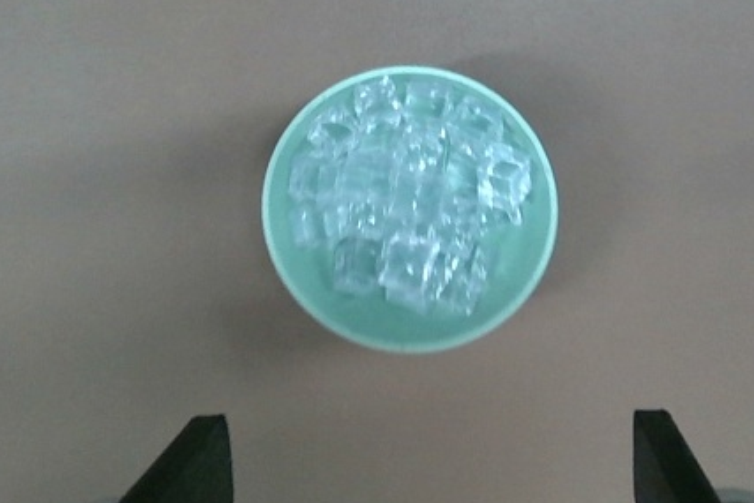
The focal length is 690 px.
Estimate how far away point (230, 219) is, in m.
0.364
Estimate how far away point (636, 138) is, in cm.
36.1
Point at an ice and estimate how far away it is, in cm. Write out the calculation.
Pixel: (354, 256)
Edges: (353, 293), (358, 239)
Apparent span = sqrt((358 - 353)^2 + (293 - 239)^2) = 54 px
Real span ≈ 2.6 cm
Depth = focal length * real span / apparent span = 690 * 2.6 / 54 = 33.2 cm
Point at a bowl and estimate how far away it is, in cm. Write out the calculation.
Pixel: (369, 322)
Edges: (262, 209), (557, 209)
Apparent span = 557 - 262 = 295 px
Real span ≈ 13.4 cm
Depth = focal length * real span / apparent span = 690 * 13.4 / 295 = 31.3 cm
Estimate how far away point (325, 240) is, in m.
0.330
